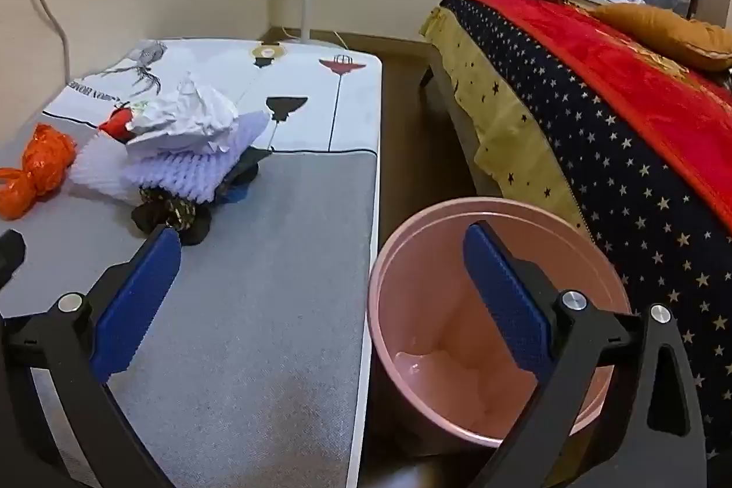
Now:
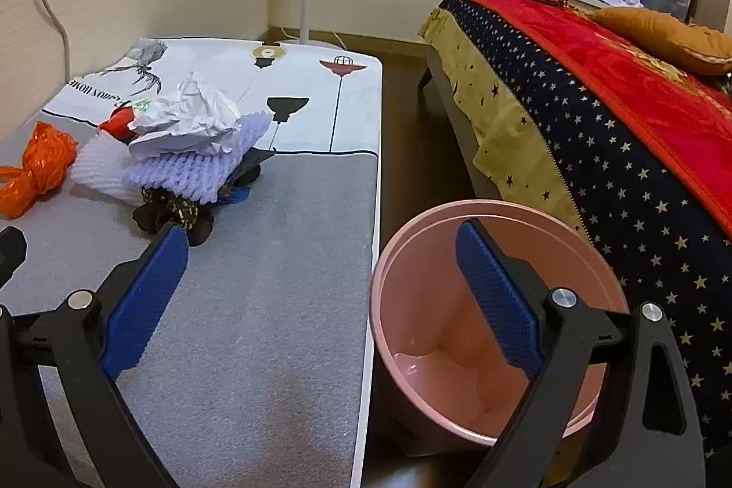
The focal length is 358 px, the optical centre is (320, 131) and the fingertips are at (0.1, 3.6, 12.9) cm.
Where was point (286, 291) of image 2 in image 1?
[283, 291]
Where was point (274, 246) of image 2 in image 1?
[272, 245]
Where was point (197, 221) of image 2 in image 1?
[195, 220]
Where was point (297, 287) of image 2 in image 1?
[294, 287]
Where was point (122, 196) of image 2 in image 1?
[121, 196]
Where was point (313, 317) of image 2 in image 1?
[309, 318]
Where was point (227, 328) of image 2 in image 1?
[223, 329]
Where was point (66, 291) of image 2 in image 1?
[58, 293]
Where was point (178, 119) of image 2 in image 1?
[175, 118]
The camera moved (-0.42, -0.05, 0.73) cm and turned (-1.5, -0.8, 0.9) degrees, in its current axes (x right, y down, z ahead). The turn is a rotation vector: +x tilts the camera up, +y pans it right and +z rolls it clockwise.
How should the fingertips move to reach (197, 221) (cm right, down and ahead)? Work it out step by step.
Match in image 1: (195, 220)
Lens distortion: small
Corrected for the turn = (195, 220) rotated by (1.5, 0.8, -0.9) degrees = (203, 212)
Parallax in y = 212 - 221 = -9 px, too small to triangulate
Estimated depth ≈ 26.5 cm
Right of the camera ≈ -9.8 cm
Down from the camera ≈ 7.1 cm
Offset = (right, down, depth) - fingertips = (-9.8, 7.1, 26.5) - (0.1, 3.6, 12.9) = (-9.9, 3.5, 13.6) cm
Would the fingertips close on that exact spot? no
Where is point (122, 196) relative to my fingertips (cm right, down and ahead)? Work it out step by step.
Match in image 1: (121, 196)
Lens distortion: too large to triangulate
Estimated depth ≈ 29.3 cm
Right of the camera ≈ -18.5 cm
Down from the camera ≈ 6.1 cm
Offset = (right, down, depth) - fingertips = (-18.5, 6.1, 29.3) - (0.1, 3.6, 12.9) = (-18.6, 2.5, 16.4) cm
Would the fingertips close on that exact spot? no
